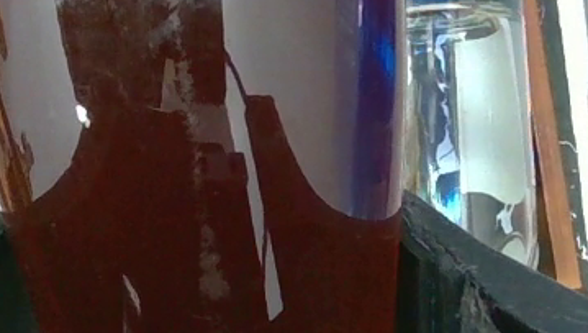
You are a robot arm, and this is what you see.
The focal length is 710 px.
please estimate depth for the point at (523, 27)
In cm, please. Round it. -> 35 cm.
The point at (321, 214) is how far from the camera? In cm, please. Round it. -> 10 cm.
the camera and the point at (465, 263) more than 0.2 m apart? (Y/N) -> N.
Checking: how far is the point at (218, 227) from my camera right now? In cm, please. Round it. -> 9 cm.
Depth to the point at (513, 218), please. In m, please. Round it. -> 0.37 m.
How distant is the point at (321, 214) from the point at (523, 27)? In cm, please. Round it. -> 29 cm.
